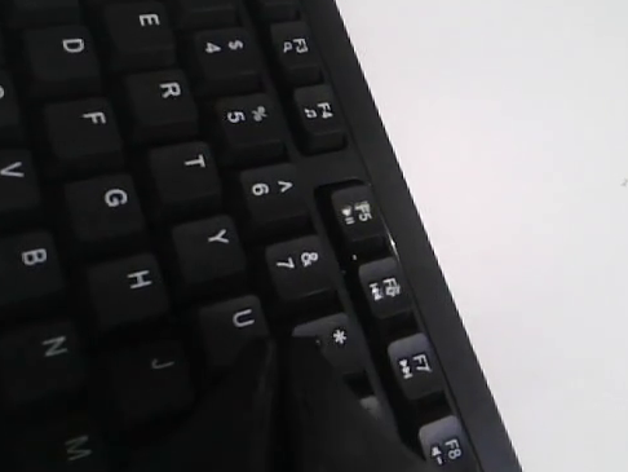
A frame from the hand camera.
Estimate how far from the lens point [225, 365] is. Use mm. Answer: 132 mm
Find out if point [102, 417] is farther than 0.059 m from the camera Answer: Yes
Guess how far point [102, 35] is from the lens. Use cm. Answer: 14.8 cm
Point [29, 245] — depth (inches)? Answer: 5.0 in
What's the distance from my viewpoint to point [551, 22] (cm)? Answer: 24.3 cm
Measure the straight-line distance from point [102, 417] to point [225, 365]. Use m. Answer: 0.026 m
